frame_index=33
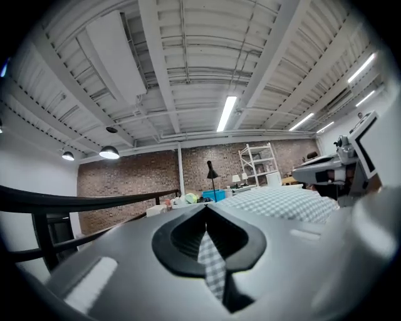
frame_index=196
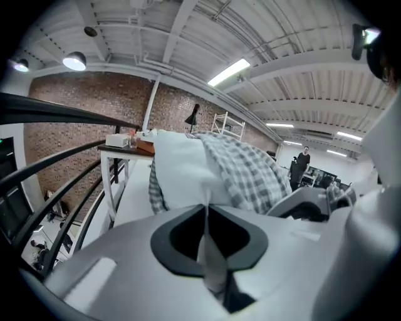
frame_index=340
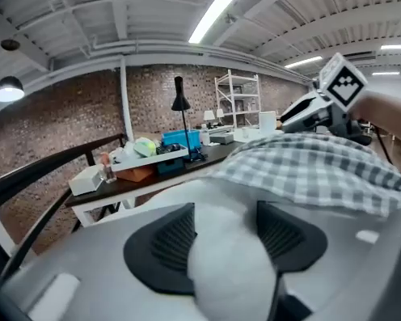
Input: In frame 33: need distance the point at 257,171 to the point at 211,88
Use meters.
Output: 2.99 meters
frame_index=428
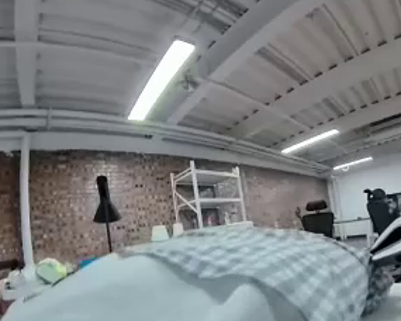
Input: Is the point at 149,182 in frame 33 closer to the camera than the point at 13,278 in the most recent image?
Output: no
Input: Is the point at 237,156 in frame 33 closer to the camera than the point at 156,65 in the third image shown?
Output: no
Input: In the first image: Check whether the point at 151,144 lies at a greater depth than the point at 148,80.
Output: yes
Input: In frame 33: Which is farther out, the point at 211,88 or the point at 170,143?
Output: the point at 170,143
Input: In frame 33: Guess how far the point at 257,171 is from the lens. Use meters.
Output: 3.15 meters
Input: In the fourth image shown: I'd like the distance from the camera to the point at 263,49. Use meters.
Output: 2.62 meters
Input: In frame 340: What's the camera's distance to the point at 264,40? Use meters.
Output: 2.02 meters
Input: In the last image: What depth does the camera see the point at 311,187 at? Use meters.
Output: 6.11 meters
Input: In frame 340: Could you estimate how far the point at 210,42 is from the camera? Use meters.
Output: 2.00 meters
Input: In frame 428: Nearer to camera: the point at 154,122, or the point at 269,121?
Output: the point at 154,122
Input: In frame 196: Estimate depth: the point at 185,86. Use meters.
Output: 2.52 meters
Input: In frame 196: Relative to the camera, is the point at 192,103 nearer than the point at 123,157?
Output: no
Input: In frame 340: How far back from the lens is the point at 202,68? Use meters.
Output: 2.54 meters
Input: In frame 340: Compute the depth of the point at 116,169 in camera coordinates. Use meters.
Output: 0.53 meters
